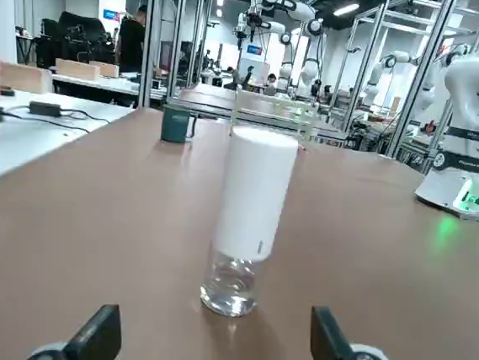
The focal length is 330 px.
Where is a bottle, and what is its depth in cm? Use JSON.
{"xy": [261, 158], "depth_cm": 26.7}
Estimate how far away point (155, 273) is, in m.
0.376
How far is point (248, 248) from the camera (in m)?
0.302
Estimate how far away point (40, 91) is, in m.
1.344
